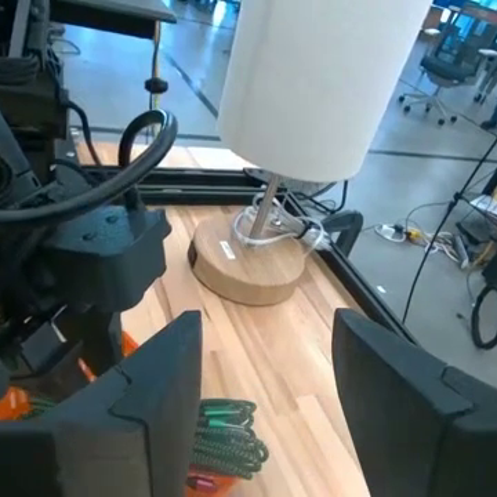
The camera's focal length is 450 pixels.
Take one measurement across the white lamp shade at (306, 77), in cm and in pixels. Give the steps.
Real size ≈ 14.8 cm
Opposite edges: (229, 61), (391, 95)
Apparent size = √((391 − 229)² + (95 − 61)²) = 166 px
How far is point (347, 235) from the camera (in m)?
0.676
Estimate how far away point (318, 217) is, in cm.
63.6
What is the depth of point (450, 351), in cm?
190.6
